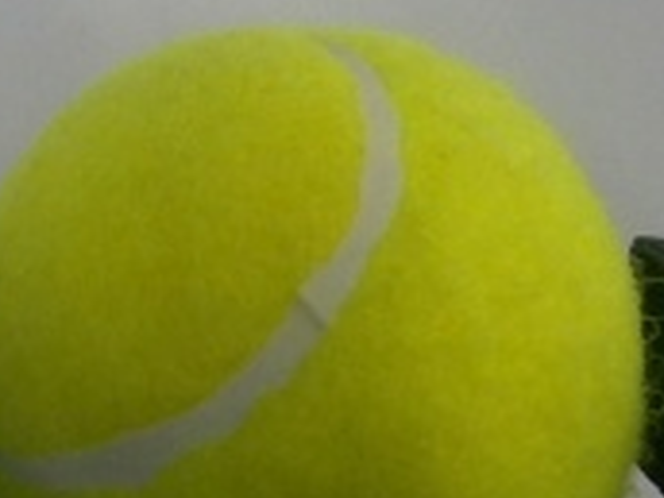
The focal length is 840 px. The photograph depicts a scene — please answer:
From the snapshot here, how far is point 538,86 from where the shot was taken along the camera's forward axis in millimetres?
128

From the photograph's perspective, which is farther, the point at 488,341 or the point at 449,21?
the point at 449,21

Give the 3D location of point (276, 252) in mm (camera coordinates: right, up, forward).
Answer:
(-4, 0, 65)

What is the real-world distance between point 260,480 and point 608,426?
0.031 metres

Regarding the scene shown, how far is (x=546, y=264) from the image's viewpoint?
73mm

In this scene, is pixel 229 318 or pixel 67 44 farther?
pixel 67 44

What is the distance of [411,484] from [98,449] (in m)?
0.024

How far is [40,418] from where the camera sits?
0.066 meters

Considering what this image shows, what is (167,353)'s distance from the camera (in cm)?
6.4

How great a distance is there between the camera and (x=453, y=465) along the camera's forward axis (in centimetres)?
6.4

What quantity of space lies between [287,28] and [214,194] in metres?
0.062

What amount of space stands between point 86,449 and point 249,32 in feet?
0.136

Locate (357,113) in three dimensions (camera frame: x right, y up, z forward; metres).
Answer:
(0.002, 0.011, 0.071)

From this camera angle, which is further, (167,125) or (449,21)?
(449,21)

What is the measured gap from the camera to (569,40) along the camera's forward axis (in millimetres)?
129

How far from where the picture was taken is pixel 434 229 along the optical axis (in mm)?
68

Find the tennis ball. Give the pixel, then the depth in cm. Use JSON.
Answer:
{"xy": [299, 364], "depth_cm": 6.3}

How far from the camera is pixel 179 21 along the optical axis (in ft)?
0.394
